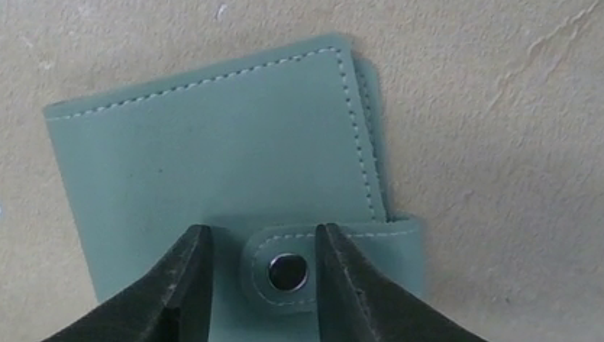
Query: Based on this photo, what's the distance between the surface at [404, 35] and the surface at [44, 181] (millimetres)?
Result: 99mm
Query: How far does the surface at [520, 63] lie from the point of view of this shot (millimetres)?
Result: 154mm
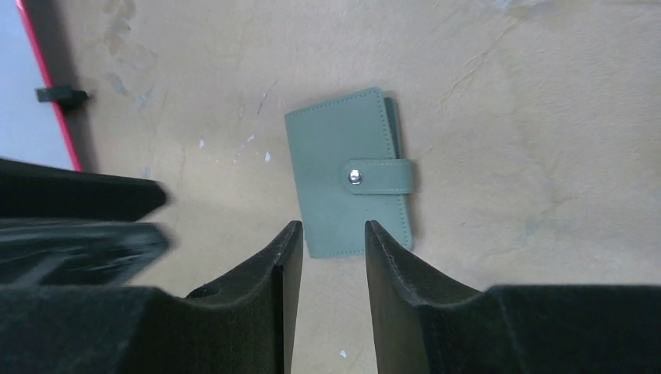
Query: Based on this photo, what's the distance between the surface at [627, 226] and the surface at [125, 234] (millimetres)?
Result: 237mm
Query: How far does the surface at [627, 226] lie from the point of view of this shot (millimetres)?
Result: 175mm
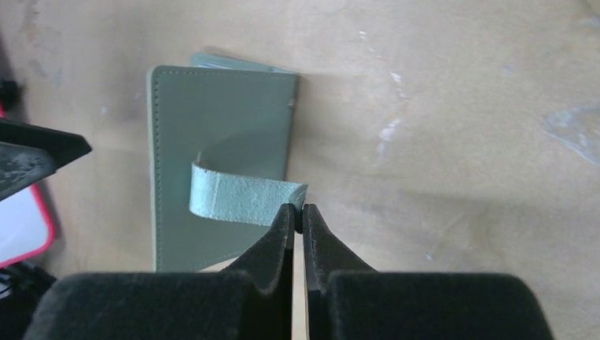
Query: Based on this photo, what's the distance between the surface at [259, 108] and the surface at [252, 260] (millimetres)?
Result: 105mm
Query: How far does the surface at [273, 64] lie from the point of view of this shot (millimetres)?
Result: 200mm
